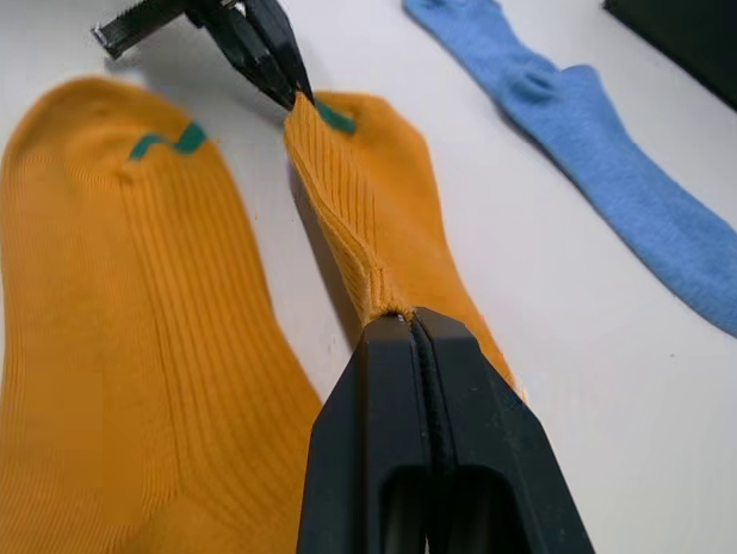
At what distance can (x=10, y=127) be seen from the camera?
184 mm

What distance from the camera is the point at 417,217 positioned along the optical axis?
0.203 meters

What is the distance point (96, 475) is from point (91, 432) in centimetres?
1.1

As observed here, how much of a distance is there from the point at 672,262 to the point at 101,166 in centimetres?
26.3

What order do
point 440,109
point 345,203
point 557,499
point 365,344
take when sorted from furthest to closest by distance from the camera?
point 440,109 → point 345,203 → point 365,344 → point 557,499

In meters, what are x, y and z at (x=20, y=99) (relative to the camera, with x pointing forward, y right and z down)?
(0.194, -0.147, -0.075)

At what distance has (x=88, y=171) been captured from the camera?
17.2cm

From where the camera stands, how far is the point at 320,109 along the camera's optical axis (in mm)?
221

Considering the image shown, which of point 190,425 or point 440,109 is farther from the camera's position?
point 440,109

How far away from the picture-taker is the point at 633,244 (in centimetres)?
23.6

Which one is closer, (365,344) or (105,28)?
(365,344)

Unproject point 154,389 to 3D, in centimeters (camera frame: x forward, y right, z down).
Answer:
(13.0, -6.0, 3.2)

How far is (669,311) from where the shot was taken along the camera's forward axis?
21.7cm

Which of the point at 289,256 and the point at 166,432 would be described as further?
the point at 289,256

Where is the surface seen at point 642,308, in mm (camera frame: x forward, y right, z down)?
(212, 126, 15)

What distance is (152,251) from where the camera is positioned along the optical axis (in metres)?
0.156

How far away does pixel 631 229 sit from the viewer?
0.241 m

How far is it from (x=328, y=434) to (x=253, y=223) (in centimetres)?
13.0

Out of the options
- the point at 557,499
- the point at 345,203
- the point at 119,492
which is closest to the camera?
the point at 557,499

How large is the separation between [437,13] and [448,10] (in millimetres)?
13

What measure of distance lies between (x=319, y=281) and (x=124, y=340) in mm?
67

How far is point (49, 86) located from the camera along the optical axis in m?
0.203

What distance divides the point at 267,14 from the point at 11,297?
0.152 m
